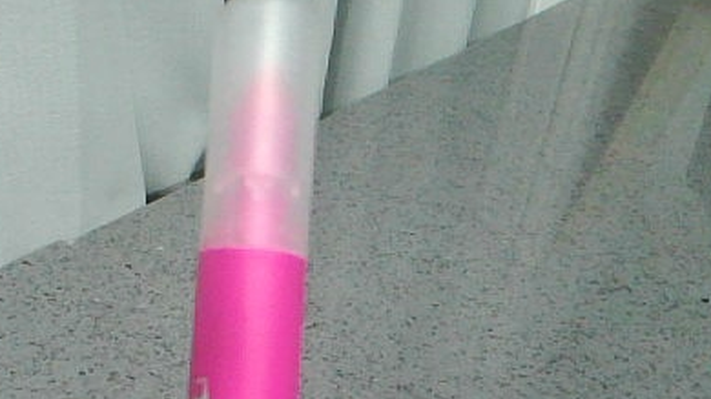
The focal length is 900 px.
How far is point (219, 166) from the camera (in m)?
0.117
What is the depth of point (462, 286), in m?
0.435
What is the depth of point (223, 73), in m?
0.123
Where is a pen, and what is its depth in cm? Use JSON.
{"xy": [265, 73], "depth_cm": 12.0}
